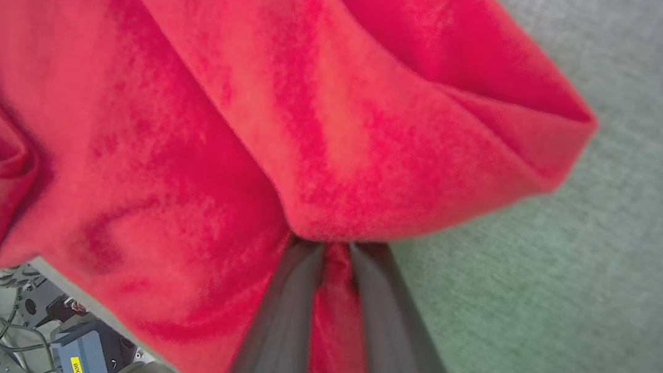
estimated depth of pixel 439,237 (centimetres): 8.6
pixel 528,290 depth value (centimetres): 8.4
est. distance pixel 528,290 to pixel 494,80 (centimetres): 5.8
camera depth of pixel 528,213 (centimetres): 7.9
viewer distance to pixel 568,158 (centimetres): 7.2
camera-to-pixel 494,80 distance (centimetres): 7.5
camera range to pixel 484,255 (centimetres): 8.4
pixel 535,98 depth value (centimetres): 7.2
